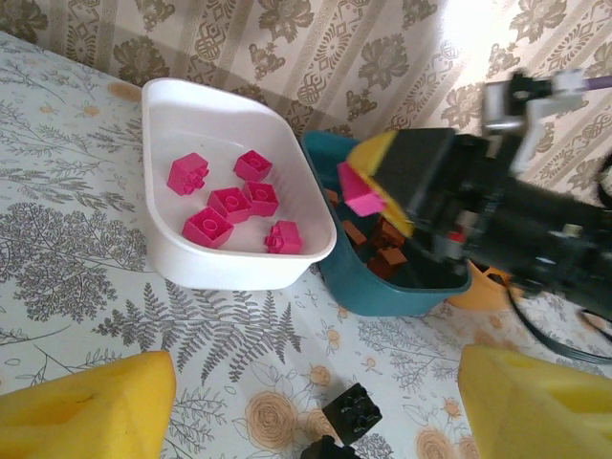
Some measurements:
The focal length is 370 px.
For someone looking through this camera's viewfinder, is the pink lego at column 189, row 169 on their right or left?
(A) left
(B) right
(A) left
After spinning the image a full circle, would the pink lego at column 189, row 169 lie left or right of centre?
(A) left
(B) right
(A) left
